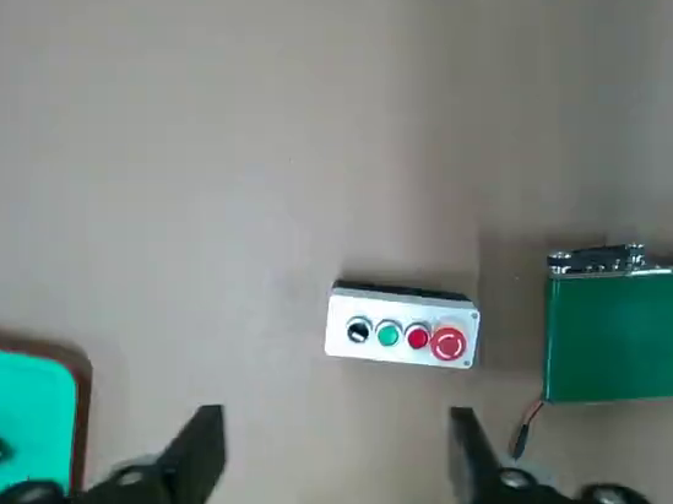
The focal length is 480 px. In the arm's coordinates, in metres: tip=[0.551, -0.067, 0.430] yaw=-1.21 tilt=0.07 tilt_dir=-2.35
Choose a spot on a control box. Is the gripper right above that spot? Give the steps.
Control box: pixel (400, 332)
Spot straight below the gripper: (353, 241)
Offset right in the picture ≈ 0.051 m
Offset up in the picture ≈ -0.092 m
Picture right, in the arm's axes = (cos(yaw), sin(yaw)) = (cos(-1.21), sin(-1.21)) = (0.353, -0.936)
Picture up, in the arm's axes = (-sin(yaw), cos(yaw)) = (0.936, 0.353)
Move = offset right * picture right + offset up * picture up = 0.051 * (0.353, -0.936) + (-0.092) * (0.936, 0.353) = (-0.068, -0.080) m
Goal = tip + move = (0.551, -0.067) + (-0.068, -0.080) = (0.483, -0.147) m
Distance to move = sqrt((-0.068)^2 + (-0.080)^2) = 0.105 m
Lined up (within 0.02 m)? 0.105 >= 0.02, so no
